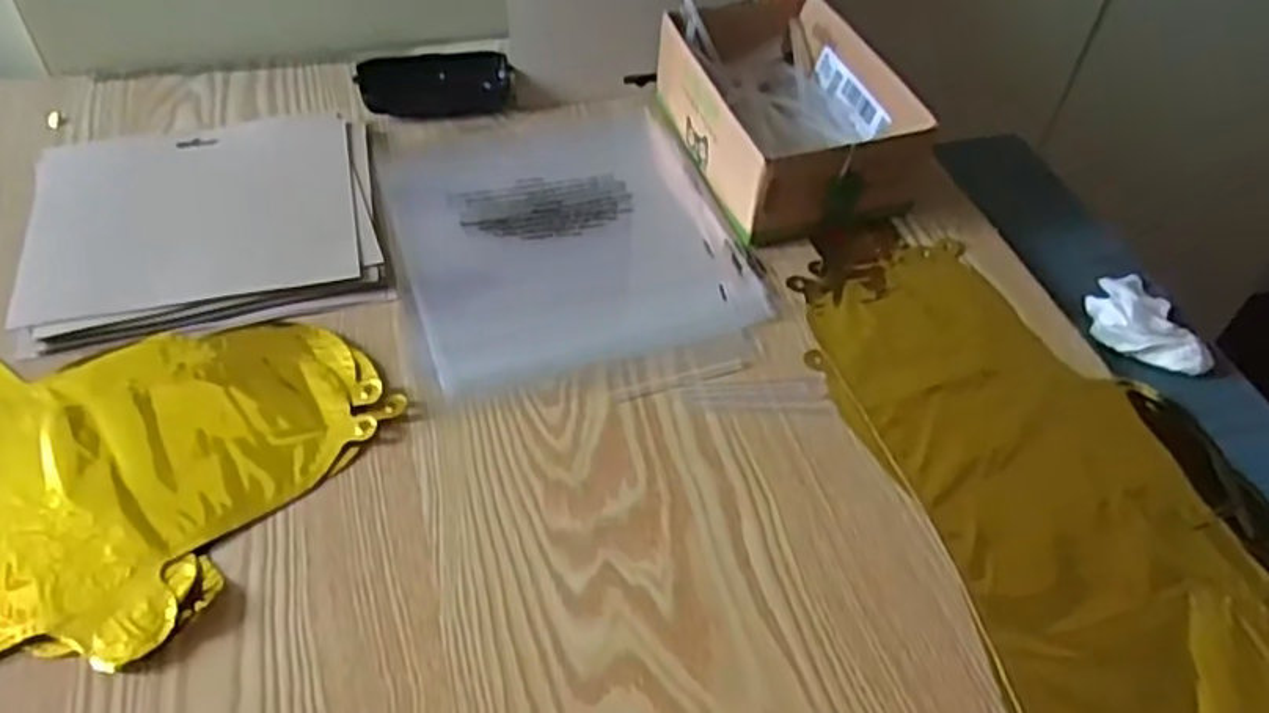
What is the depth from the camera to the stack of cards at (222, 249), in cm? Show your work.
Opposite edges: (19, 259), (374, 205)
Physical size across the view ≈ 22.4 cm
Size in pixels = √((374 - 19)² + (259 - 205)²) = 359 px
Focal length ≈ 920 px
Distance = focal length · physical size / size in pixels = 920 · 22.4 / 359 = 57.4 cm
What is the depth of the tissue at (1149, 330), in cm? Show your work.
Opposite edges: (1097, 280), (1208, 372)
Physical size across the view ≈ 9.0 cm
Size in pixels = √((1208 - 1097)² + (372 - 280)²) = 144 px
Distance = focal length · physical size / size in pixels = 920 · 9.0 / 144 = 57.5 cm
